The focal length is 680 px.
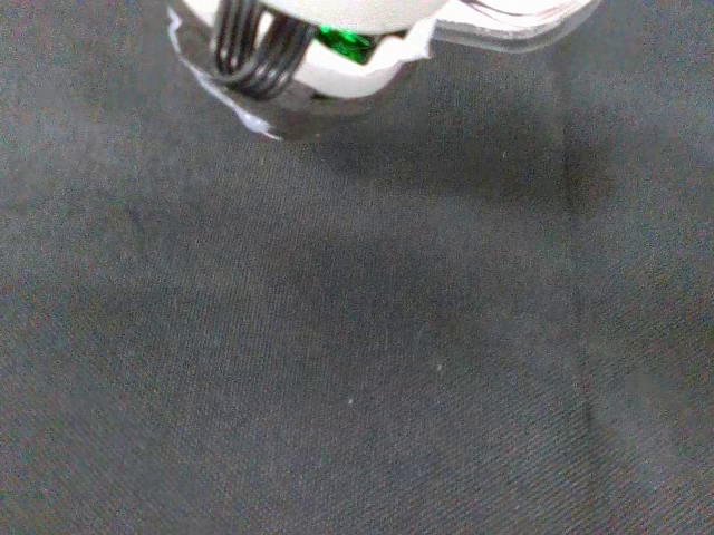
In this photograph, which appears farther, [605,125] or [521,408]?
[605,125]

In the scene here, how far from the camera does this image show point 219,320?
5.13 inches

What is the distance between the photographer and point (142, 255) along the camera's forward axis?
0.447ft

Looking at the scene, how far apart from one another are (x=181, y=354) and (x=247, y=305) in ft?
0.050

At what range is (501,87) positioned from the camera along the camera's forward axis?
0.168m

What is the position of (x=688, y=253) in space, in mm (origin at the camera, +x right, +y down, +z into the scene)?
(70, -3, 146)

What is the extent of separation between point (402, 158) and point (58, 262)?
7.5 cm

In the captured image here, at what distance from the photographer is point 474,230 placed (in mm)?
146

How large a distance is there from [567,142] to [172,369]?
0.102m

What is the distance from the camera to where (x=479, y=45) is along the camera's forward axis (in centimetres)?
17.5

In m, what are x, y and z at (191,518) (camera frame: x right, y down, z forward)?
(-0.027, 0.041, 0.112)

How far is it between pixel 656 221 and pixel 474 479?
0.073 meters

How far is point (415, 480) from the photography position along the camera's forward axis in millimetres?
118

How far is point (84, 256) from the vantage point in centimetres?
13.5

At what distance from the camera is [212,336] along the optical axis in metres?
0.128

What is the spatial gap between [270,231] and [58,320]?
0.044 meters

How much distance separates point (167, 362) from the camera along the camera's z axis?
125 mm

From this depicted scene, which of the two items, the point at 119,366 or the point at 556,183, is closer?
the point at 119,366

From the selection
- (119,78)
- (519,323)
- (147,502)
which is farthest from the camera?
(119,78)

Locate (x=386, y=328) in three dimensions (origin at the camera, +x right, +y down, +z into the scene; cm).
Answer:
(0.5, 1.2, 13.2)

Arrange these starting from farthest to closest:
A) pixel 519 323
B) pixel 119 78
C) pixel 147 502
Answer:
pixel 119 78 > pixel 519 323 > pixel 147 502
